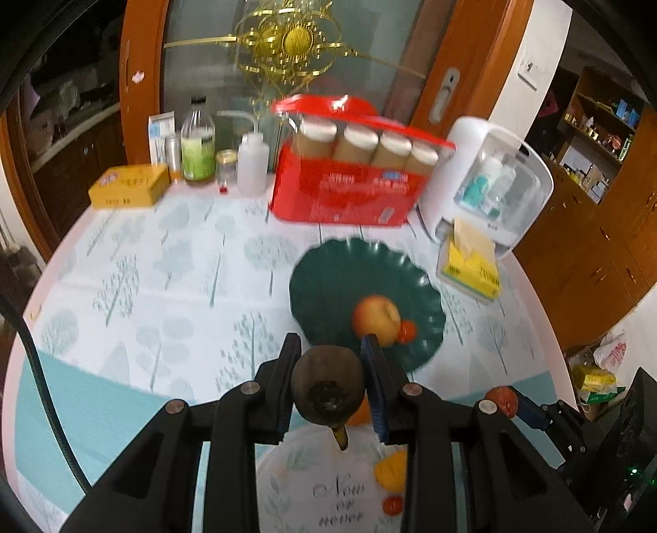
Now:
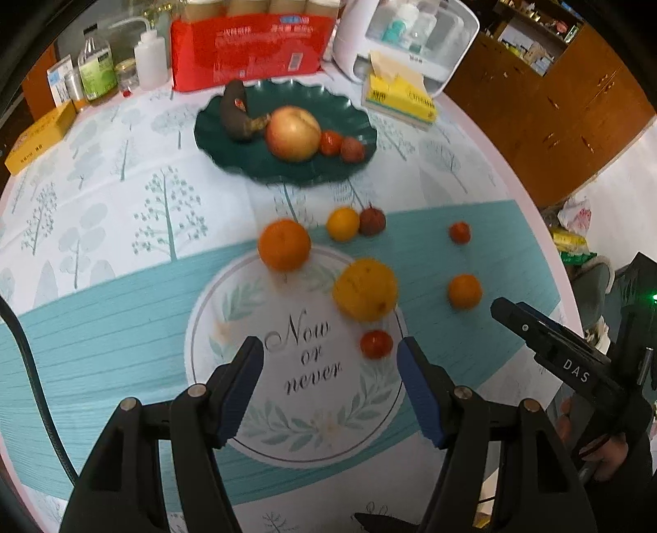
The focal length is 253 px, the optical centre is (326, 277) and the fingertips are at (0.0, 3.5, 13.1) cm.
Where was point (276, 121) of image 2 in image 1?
[366, 311]
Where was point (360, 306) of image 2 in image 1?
[392, 485]
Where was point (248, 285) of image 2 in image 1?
[311, 448]
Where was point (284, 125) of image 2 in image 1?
[373, 317]
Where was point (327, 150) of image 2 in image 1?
[402, 340]
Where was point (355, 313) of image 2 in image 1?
[387, 486]
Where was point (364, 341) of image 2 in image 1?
[386, 503]
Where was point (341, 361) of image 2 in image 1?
[364, 512]
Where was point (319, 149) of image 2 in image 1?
[396, 341]
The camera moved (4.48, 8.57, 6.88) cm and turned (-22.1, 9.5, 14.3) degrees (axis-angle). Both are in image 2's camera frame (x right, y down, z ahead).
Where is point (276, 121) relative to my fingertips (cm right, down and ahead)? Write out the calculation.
In image 1: (366, 311)
Lens distortion: too large to triangulate
Depth by eye ≈ 22.4 cm
Right of the camera ≈ -5.3 cm
Down from the camera ≈ -16.4 cm
From the fingertips = (right, down, depth) − fingertips = (-5.3, -16.4, 22.4) − (0.0, 3.5, 13.1) = (-5.3, -19.9, 9.3) cm
Would closing now pinch that exact spot? no
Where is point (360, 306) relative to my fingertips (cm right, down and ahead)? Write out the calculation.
In image 1: (392, 485)
Lens distortion: too large to triangulate
Depth by eye ≈ 19.4 cm
Right of the camera = (x − centre x) × depth ÷ focal length = (360 − 326) × 19.4 ÷ 253 = 2.6 cm
Down from the camera = (y − centre y) × depth ÷ focal length = (306 − 277) × 19.4 ÷ 253 = 2.2 cm
From the fingertips = (right, down, depth) − fingertips = (2.6, 2.2, 19.4) − (0.0, 3.5, 13.1) = (2.6, -1.3, 6.3) cm
Would closing now pinch that exact spot? no
